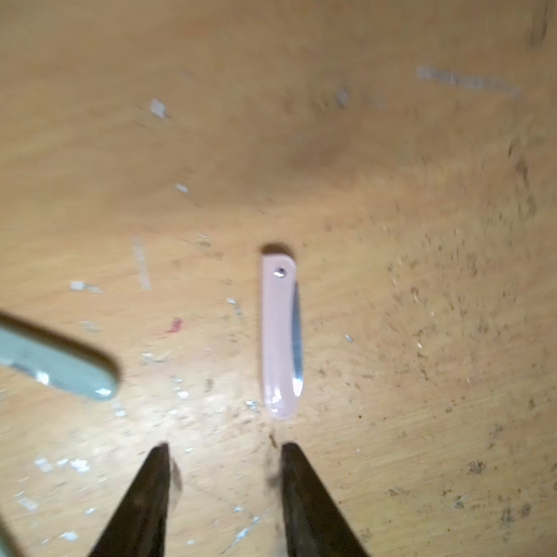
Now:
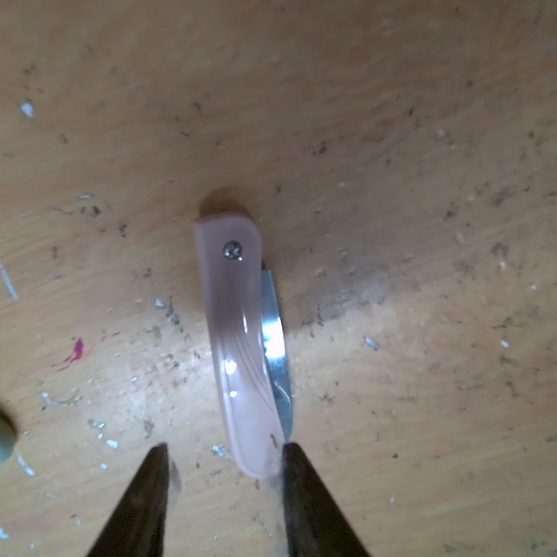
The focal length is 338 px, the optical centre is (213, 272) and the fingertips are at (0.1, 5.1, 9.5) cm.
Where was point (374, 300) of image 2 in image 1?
[351, 312]
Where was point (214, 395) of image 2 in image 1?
[255, 364]
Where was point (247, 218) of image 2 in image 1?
[290, 257]
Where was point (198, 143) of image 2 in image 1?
[268, 217]
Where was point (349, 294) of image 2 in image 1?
[338, 307]
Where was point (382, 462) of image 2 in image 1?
[352, 420]
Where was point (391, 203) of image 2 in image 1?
[361, 260]
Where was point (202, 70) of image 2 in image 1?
[275, 183]
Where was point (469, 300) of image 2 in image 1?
[400, 317]
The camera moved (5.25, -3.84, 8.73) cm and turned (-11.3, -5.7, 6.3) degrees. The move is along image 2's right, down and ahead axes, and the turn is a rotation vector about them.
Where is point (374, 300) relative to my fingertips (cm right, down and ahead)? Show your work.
Match in image 1: (351, 312)
Lens distortion: small
Corrected for the turn = (351, 312) rotated by (11.3, 5.7, -6.3) degrees = (392, 227)
Shift in y = 227 - 300 = -73 px
Pixels from centre = 227 - 272 = -45 px
Depth = (focal length * move down - pixels from centre * move ahead) / shift = (338 * (-3.84) - (-45) * 8.73) / (-73) = (-1297.92 - (-392.85)) / (-73) = -905.07 / (-73) = 12.4 cm
Right of the camera = (x - centre x) * depth / focal length = (374 - 213) * 12.4 / 338 = 5.9 cm
Down from the camera = (y - centre y) * depth / focal length = (300 - 272) * 12.4 / 338 = 1.0 cm
From the fingertips = (right, down, depth) - fingertips = (5.9, 1.0, 12.4) - (0.1, 5.1, 9.5) = (5.8, -4.1, 2.9) cm
Between the fingers? no
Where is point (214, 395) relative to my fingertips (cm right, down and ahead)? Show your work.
Match in image 1: (255, 364)
Lens distortion: small
Corrected for the turn = (255, 364) rotated by (11.3, 5.7, -6.3) degrees = (294, 289)
Shift in y = 289 - 395 = -106 px
Pixels from centre = 289 - 272 = 17 px
Depth = (focal length * move down - pixels from centre * move ahead) / shift = (338 * (-3.84) - 17 * 8.73) / (-106) = (-1297.92 - 148.41) / (-106) = -1446.33 / (-106) = 13.6 cm
Right of the camera ~ 0.0 cm
Down from the camera ~ 4.6 cm
From the fingertips = (right, down, depth) - fingertips = (0.0, 4.6, 13.6) - (0.1, 5.1, 9.5) = (-0.1, -0.5, 4.1) cm
Between the fingers? no
